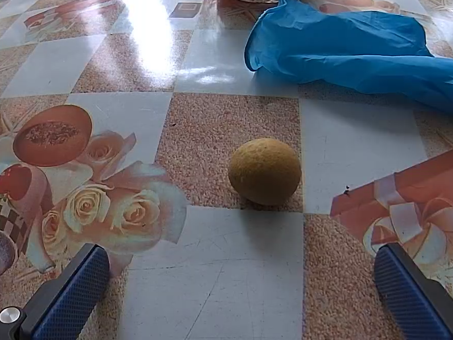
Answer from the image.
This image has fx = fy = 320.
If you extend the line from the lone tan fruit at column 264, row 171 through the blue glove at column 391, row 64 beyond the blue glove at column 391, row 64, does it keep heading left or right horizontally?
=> right
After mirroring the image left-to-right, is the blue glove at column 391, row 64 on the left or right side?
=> left
